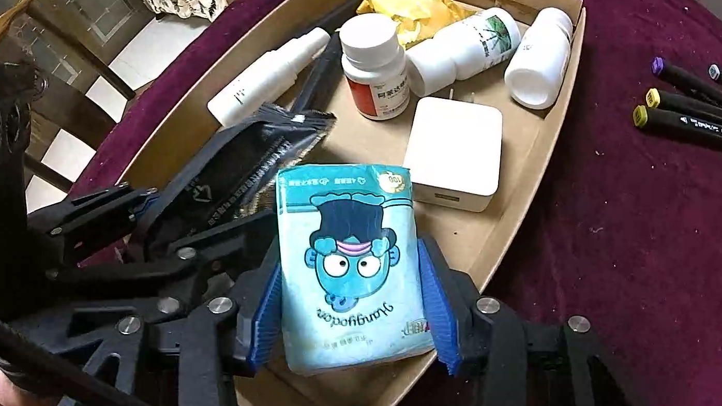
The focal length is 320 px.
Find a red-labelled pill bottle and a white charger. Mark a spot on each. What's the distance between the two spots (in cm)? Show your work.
Red-labelled pill bottle: pixel (374, 69), depth: about 15.3 cm
White charger: pixel (454, 151), depth: about 14.3 cm
Offset in the image plane: about 5.5 cm
Depth offset = 15.3 - 14.3 = 1.0 cm
Total distance = sqrt(offset in the image plane^2 + depth offset^2) = sqrt(5.5^2 + 1.0^2) = 5.6 cm
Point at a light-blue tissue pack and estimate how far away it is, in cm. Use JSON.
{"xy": [343, 239], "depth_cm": 10.5}
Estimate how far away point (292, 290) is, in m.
0.10
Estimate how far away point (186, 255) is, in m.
0.10
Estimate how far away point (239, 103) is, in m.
0.19
